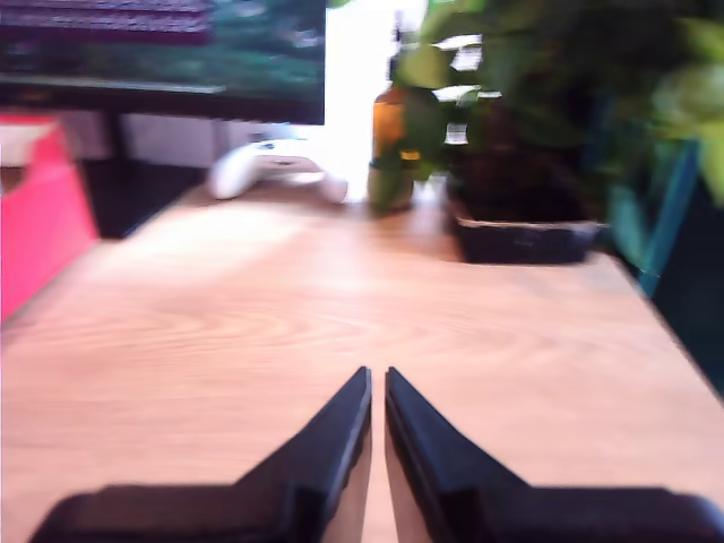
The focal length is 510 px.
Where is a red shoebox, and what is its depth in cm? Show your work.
Pixel: (49, 229)
Opposite edges: (47, 116), (49, 280)
Size in the image = sqrt((49 - 47)^2 + (280 - 116)^2) = 164 px
Real size: about 12.9 cm
Distance = focal length * real size / size in the image = 510 * 12.9 / 164 = 40.1 cm
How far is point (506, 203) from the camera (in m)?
0.507
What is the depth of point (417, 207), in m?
0.554
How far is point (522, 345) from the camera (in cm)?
36.0
